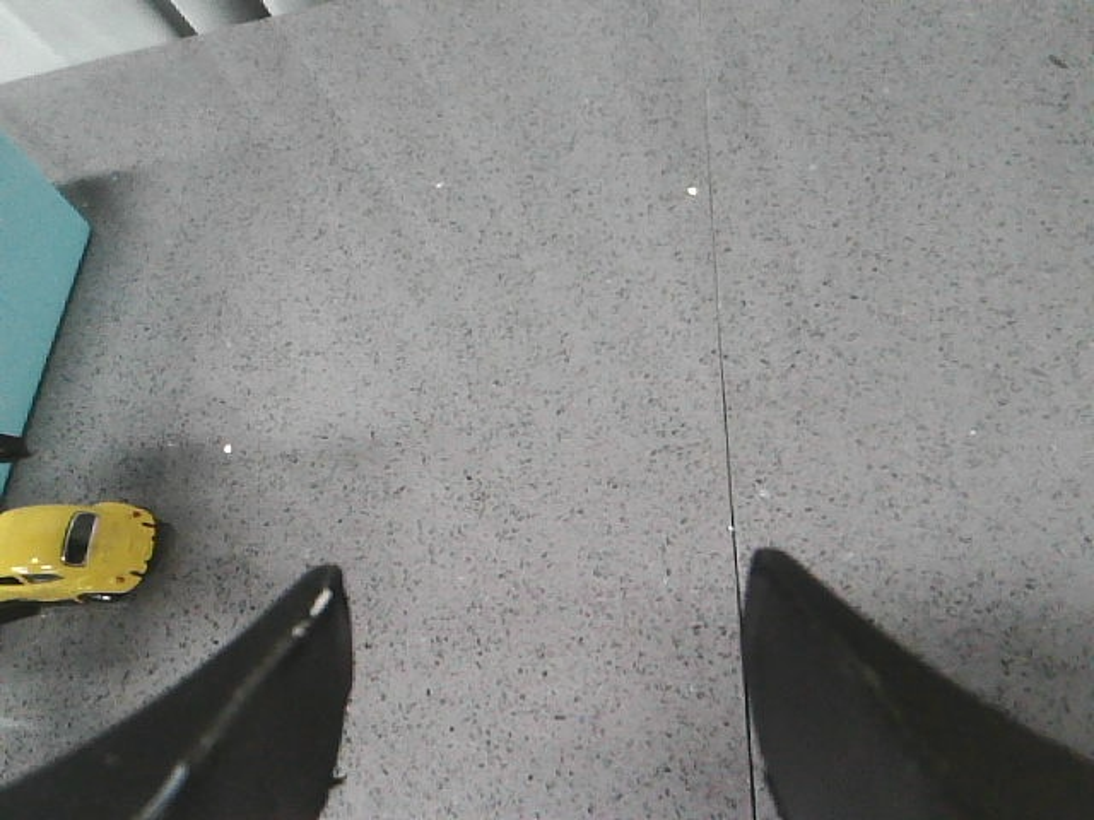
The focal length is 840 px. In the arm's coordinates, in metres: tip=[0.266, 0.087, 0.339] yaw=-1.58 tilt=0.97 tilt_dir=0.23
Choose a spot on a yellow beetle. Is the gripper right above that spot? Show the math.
Yellow beetle: at (62, 554)
Going straight down, the gripper lands at: (782, 811)
Error right in the image: about -0.301 m
Error up in the image: about 0.117 m
Image right, in the arm's axes = (cos(yaw), sin(yaw)) = (cos(-1.58), sin(-1.58)) = (-0.009, -1.000)
Image up, in the arm's axes = (-sin(yaw), cos(yaw)) = (1.000, -0.009)
Move = error right * image right + error up * image up = -0.301 * (-0.009, -1.000) + 0.117 * (1.000, -0.009) = (0.120, 0.300) m
New position = tip + move = (0.266, 0.087) + (0.120, 0.300) = (0.386, 0.387) m
Distance to move = sqrt(0.120^2 + 0.300^2) = 0.323 m
Lined up (within 0.02 m)? 0.323 >= 0.02, so no
